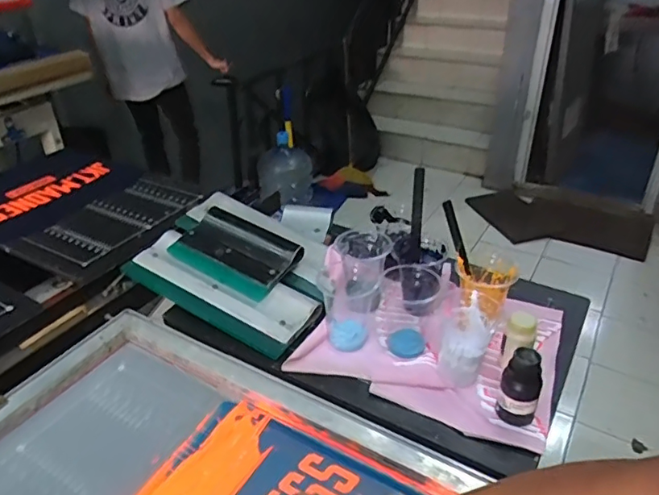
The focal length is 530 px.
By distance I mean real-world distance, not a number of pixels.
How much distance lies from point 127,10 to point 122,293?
1.593 m

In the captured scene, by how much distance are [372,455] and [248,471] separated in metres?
0.148

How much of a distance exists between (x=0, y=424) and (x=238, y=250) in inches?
16.10

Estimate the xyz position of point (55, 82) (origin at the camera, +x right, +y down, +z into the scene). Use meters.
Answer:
(-0.874, -0.525, 1.703)

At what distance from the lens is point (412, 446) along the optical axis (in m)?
0.628

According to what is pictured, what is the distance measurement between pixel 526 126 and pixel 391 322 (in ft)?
7.058

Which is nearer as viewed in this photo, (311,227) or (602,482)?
(602,482)

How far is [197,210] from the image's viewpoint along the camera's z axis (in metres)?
1.005

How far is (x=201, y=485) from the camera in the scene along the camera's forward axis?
616 mm

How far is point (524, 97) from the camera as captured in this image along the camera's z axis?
255.6cm

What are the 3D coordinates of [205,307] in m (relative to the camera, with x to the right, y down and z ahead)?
(-0.197, 0.095, 0.845)

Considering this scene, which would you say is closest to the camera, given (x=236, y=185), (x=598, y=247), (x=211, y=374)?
(x=211, y=374)

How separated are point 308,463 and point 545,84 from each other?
2325 millimetres

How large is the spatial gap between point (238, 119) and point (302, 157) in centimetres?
38.1

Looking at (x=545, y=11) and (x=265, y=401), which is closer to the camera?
(x=265, y=401)

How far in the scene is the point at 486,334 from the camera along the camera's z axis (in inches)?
28.34

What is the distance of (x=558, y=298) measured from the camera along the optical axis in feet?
2.852

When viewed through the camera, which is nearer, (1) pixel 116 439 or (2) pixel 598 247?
(1) pixel 116 439

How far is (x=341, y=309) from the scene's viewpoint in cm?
86.3

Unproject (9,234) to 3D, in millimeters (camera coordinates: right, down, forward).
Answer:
(-662, -27, 1104)

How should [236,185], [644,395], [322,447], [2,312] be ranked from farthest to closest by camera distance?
[236,185]
[644,395]
[2,312]
[322,447]

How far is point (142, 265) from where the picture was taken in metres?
0.899

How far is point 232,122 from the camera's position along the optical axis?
2.514 meters
